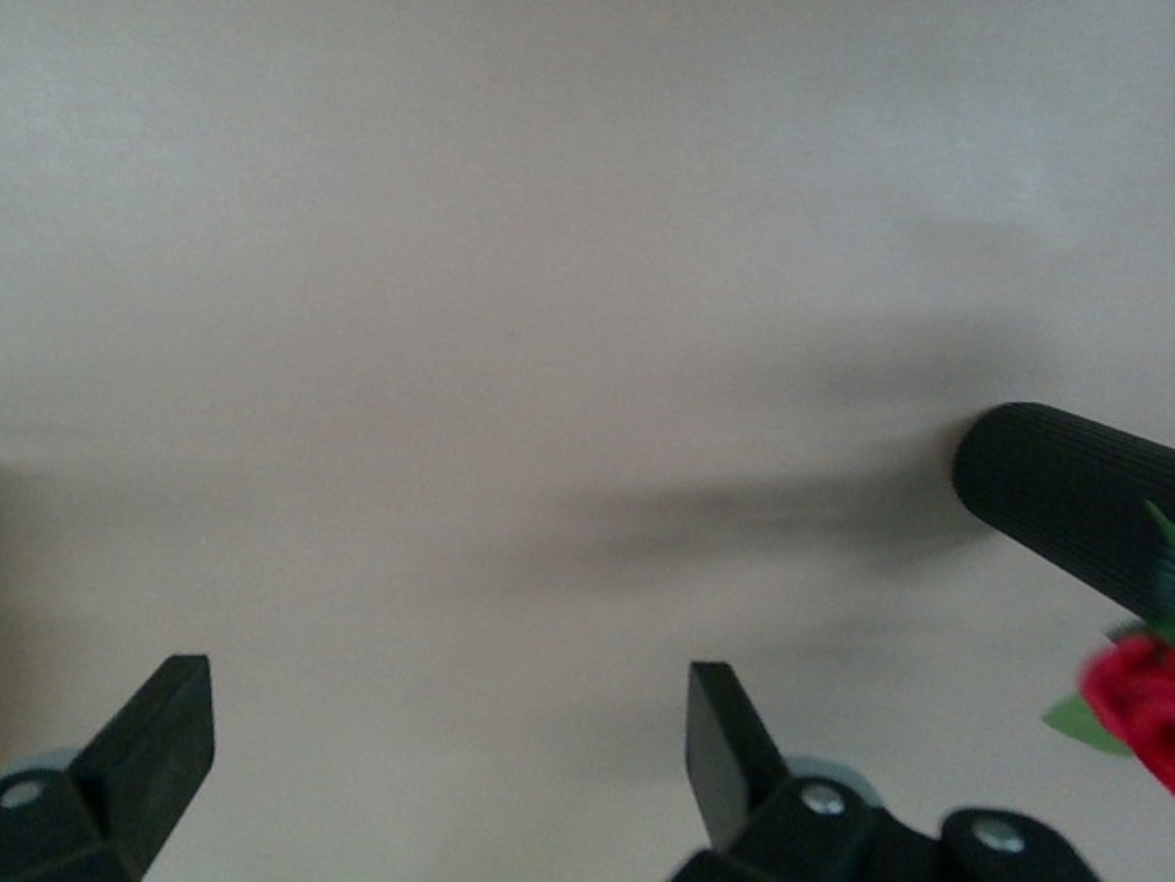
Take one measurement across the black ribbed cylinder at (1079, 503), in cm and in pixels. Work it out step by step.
Real span: about 8.8 cm
Endpoints: (1047, 557), (1123, 432)
Apparent span = sqrt((1123 - 1047)^2 + (557 - 432)^2) = 146 px
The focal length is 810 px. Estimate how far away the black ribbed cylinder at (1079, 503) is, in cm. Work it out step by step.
Distance from the camera = focal length * real span / apparent span = 810 * 8.8 / 146 = 48.8 cm
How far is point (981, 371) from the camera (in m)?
0.580
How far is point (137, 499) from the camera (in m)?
0.582
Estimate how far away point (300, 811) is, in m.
0.638
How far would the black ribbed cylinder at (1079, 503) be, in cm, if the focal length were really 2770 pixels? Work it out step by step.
Distance from the camera = focal length * real span / apparent span = 2770 * 8.8 / 146 = 167.0 cm
